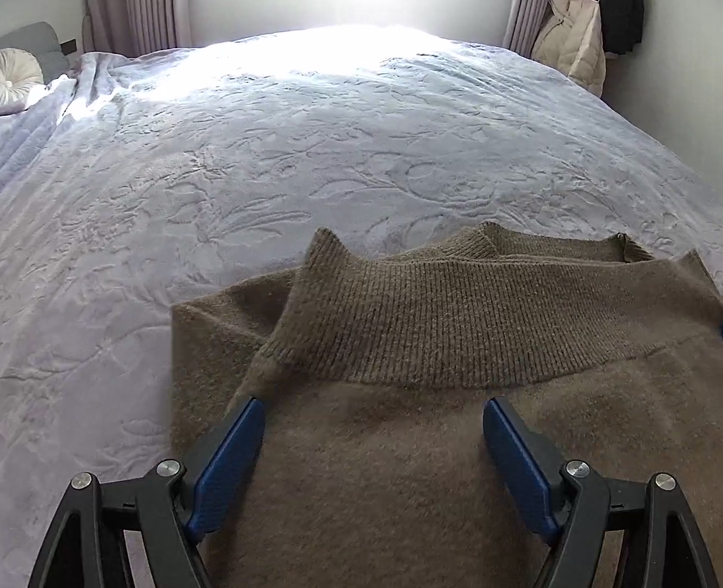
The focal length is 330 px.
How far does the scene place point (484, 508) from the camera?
88 mm

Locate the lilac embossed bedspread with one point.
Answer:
(316, 158)

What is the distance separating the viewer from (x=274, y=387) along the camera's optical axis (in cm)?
11.9

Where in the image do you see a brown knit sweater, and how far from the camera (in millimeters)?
(451, 456), 104 millimeters

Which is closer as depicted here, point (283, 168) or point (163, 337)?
point (163, 337)

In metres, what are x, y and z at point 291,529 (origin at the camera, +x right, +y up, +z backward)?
(-0.023, -0.075, -0.086)

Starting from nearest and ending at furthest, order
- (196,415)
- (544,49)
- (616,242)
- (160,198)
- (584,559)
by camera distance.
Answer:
(584,559) < (196,415) < (616,242) < (160,198) < (544,49)

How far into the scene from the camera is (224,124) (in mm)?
314

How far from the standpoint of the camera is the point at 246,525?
86 mm

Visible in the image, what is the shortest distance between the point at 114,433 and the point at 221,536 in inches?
3.06

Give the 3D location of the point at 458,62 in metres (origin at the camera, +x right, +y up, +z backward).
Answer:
(0.200, 0.495, -0.562)

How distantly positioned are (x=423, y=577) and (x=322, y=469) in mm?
50

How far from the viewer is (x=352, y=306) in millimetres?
144

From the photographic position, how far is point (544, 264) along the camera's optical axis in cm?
16.8

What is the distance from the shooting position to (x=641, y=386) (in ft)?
0.363

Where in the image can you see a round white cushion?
[5, 74]

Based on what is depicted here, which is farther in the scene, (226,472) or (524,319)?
(524,319)

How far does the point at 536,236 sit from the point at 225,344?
0.193m

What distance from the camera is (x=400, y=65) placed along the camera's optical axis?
0.494m

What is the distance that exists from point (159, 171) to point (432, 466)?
31.4 cm
